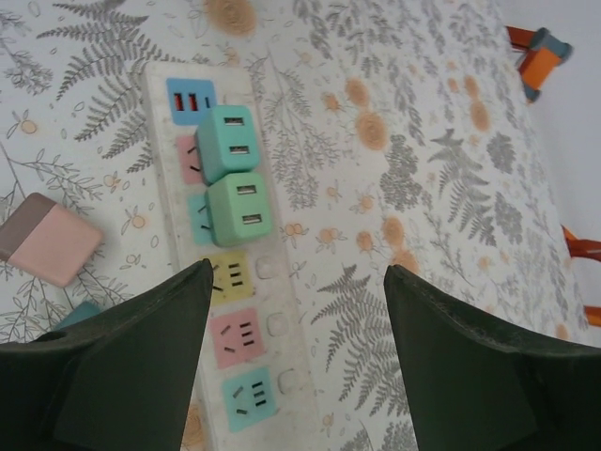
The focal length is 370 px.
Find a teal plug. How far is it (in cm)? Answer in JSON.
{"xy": [226, 140], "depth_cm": 21.9}
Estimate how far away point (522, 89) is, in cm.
55.9
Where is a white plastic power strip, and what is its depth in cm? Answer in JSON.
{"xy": [291, 429], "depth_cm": 26.1}
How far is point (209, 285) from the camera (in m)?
0.148
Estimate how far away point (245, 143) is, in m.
0.225
